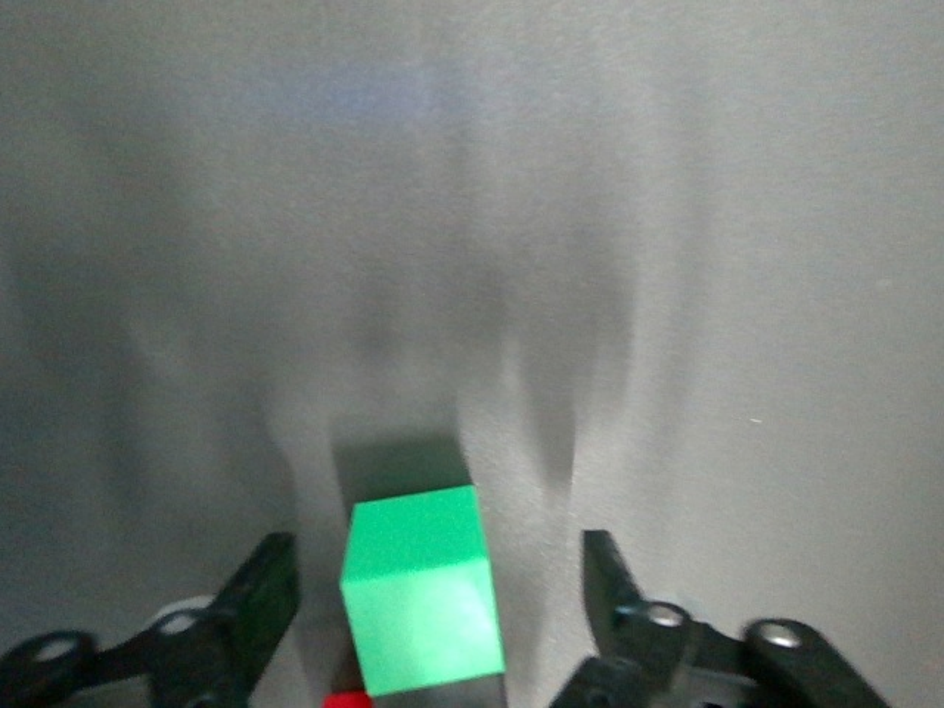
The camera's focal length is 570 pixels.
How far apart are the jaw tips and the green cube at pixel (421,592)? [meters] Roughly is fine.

0.04

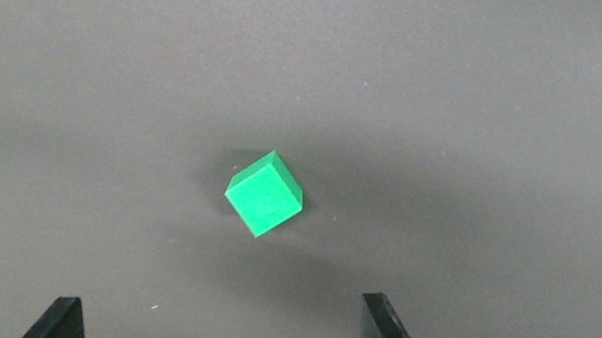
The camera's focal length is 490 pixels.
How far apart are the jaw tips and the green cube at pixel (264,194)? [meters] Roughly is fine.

0.14

